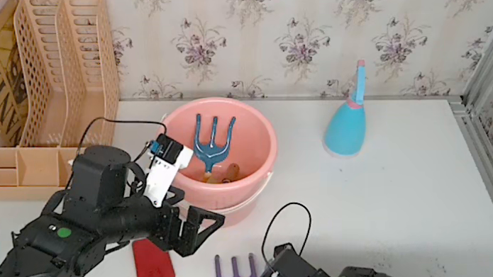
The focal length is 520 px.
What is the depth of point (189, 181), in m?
0.863
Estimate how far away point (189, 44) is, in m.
1.168
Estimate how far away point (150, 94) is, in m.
1.259
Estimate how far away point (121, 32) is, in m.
1.142
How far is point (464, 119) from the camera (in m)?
1.235
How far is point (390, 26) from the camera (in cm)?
114.1
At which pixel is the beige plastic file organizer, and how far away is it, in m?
(69, 40), 1.088 m
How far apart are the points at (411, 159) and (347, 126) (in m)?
0.167
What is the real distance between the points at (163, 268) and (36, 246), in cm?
42.0
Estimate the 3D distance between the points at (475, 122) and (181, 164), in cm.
89.1
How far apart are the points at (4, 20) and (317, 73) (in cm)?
68.9
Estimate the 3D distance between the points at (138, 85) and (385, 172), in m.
0.595
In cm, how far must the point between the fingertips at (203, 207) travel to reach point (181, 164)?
10.6
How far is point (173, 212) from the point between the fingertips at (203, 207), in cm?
11.0
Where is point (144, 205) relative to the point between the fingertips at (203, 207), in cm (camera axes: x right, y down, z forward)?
-7.8, -1.3, -9.2
